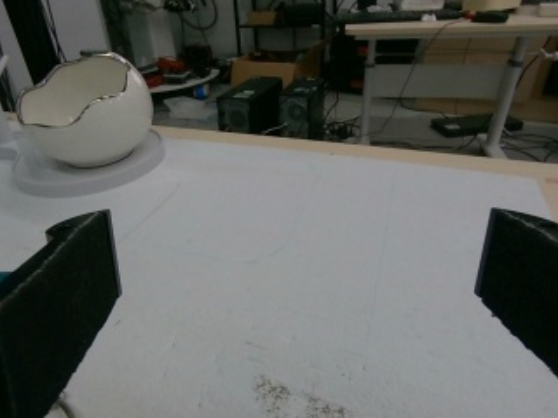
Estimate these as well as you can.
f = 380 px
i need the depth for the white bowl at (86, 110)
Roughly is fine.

about 35 centimetres

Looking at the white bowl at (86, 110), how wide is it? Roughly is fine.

about 12 centimetres

